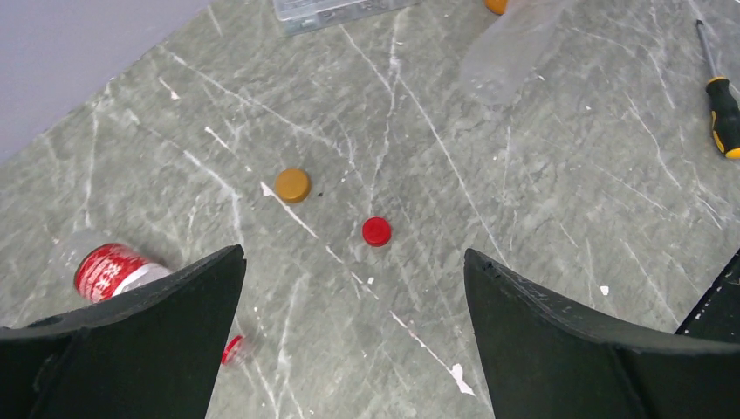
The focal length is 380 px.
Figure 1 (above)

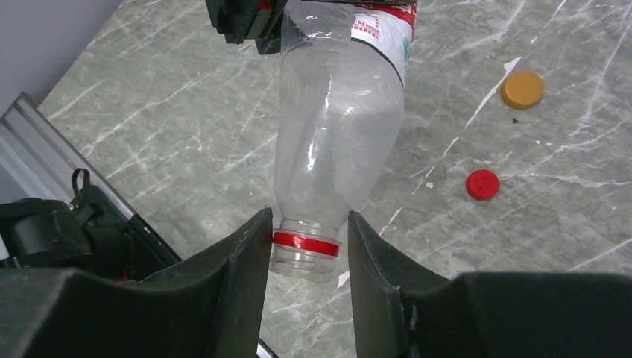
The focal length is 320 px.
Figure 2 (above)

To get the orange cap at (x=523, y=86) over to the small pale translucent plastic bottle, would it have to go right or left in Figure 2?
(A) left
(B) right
(A) left
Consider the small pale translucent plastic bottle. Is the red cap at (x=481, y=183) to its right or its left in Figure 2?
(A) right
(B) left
(A) right
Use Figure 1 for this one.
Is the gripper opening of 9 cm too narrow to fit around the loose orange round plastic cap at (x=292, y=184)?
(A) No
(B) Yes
(A) No
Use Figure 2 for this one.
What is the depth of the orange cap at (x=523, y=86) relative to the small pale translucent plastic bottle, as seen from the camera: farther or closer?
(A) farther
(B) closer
(A) farther
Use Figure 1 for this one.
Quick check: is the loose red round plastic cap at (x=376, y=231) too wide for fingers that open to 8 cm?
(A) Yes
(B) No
(B) No
